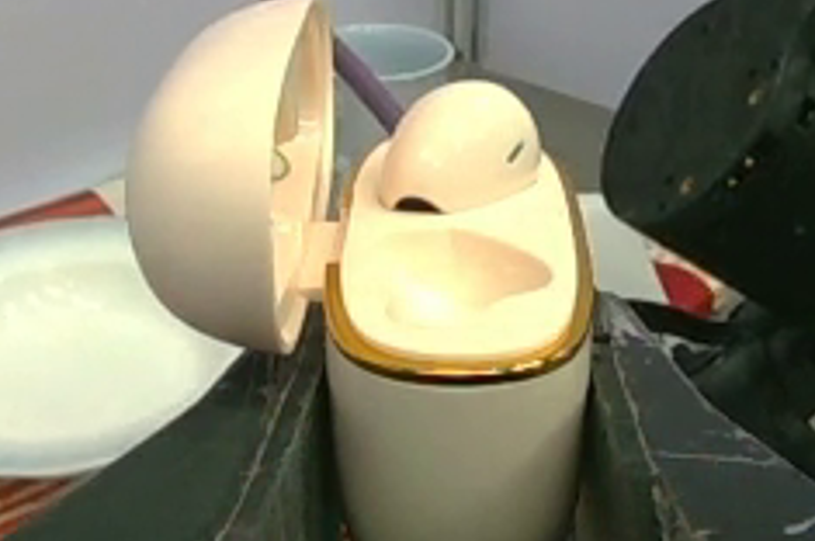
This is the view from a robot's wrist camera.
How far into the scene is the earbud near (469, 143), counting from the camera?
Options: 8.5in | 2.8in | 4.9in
4.9in
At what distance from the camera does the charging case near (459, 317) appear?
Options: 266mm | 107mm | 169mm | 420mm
107mm
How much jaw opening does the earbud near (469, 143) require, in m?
0.014m
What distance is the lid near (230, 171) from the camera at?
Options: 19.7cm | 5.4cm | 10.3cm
10.3cm
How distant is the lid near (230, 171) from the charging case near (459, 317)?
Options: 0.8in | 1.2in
0.8in
